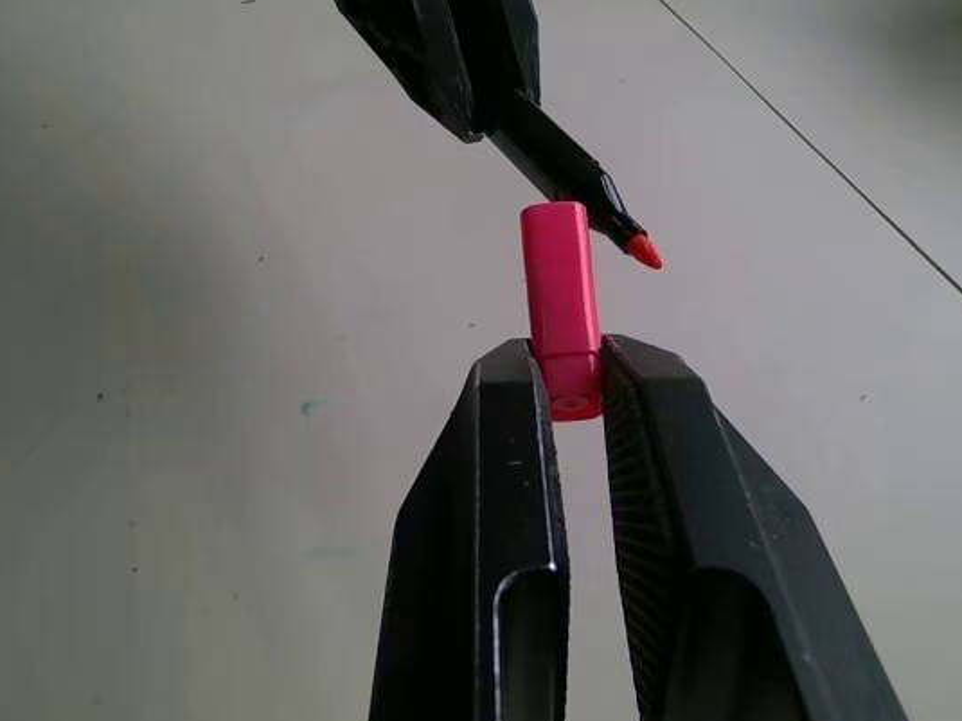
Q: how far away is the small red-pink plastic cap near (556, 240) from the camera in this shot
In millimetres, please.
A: Approximately 105 mm.
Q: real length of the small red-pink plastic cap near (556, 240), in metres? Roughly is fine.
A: Approximately 0.03 m.
